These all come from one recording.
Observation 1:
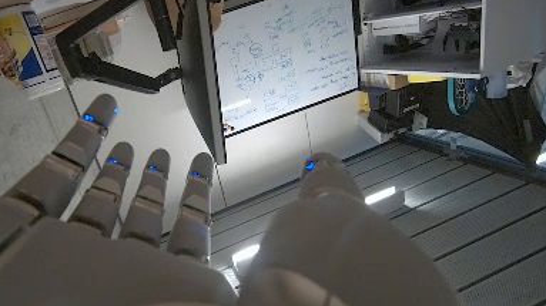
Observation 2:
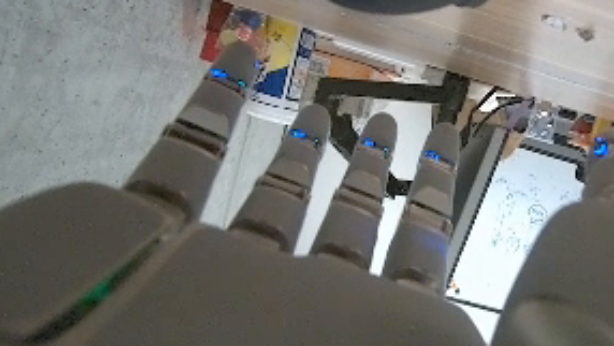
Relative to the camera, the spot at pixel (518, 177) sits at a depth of 7 ft.
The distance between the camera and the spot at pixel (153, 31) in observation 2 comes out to 3 ft.
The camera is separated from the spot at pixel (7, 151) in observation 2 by 2 ft.
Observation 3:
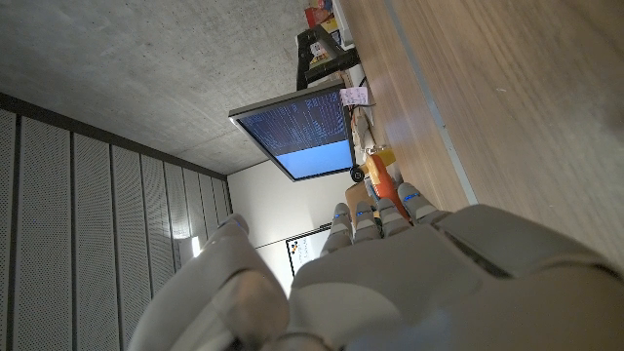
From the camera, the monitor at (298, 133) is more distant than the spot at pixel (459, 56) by 2 ft.
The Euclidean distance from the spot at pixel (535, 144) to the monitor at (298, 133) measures 2 ft.
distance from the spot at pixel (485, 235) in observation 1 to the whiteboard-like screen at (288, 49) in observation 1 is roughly 5 ft
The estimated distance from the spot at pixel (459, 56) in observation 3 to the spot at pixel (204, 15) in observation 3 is 4 ft.
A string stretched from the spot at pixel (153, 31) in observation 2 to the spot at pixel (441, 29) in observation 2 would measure 2 ft.
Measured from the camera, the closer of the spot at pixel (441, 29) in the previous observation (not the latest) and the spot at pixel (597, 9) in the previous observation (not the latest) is the spot at pixel (597, 9) in the previous observation (not the latest).
